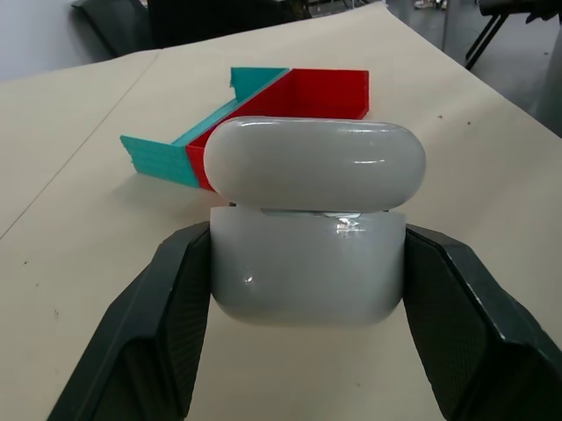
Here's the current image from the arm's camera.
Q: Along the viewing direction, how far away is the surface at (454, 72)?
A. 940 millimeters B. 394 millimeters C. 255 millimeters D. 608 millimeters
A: B. 394 millimeters
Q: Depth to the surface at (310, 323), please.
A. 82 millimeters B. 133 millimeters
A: A. 82 millimeters
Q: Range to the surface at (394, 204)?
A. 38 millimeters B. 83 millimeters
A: B. 83 millimeters
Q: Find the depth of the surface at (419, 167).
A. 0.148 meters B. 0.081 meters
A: B. 0.081 meters
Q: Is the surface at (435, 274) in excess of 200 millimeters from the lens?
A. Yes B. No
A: B. No
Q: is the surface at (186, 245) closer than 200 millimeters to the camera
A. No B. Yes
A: B. Yes
